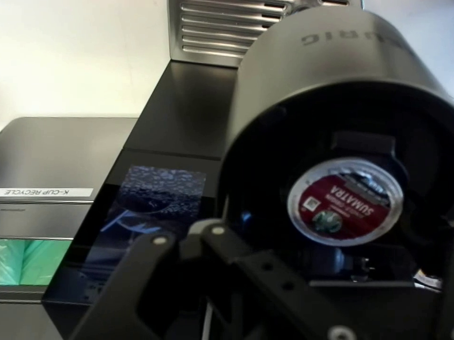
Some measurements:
Hey, how wide's the coffee pod at column 345, row 202, in cm? Answer in a sentence. I'd say 5.0 cm.
what depth is the coffee pod at column 345, row 202 at
(Unit: cm) Tell me briefly. Roughly 15.1 cm.
